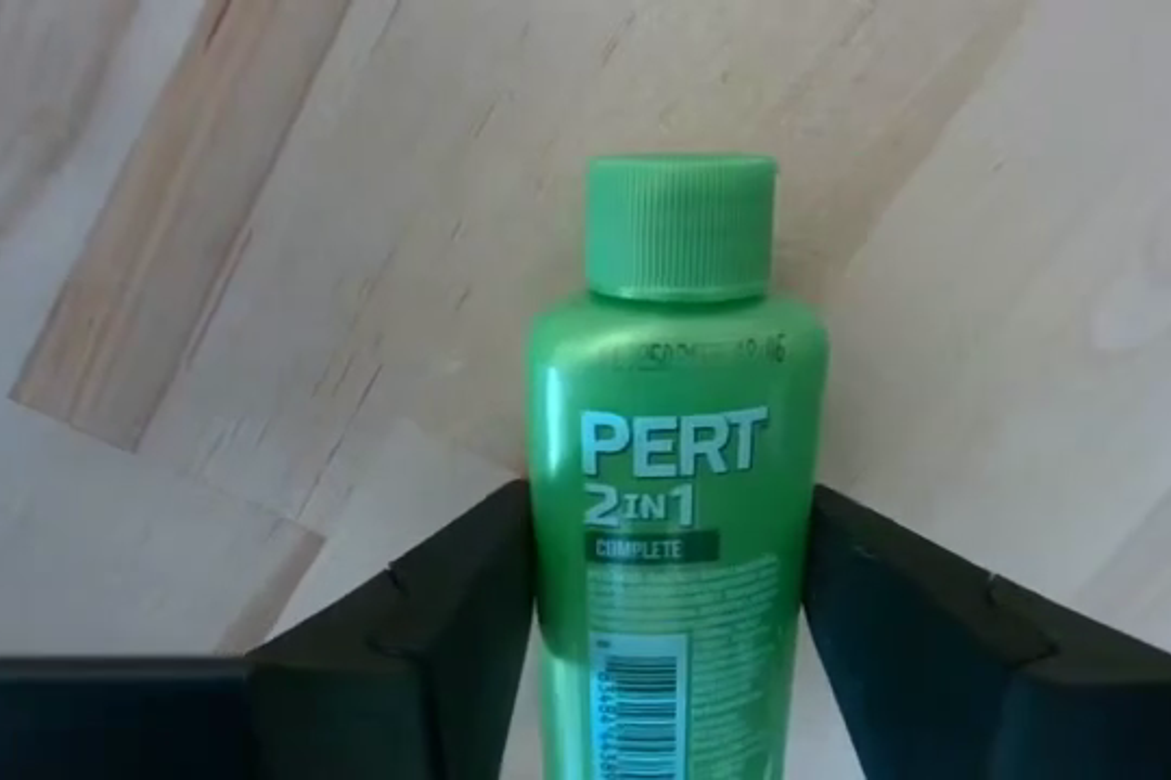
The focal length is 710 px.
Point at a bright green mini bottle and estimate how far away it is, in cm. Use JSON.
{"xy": [673, 360], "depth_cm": 7.7}
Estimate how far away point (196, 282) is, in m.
0.073
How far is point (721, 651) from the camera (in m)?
0.089
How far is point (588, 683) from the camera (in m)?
0.092
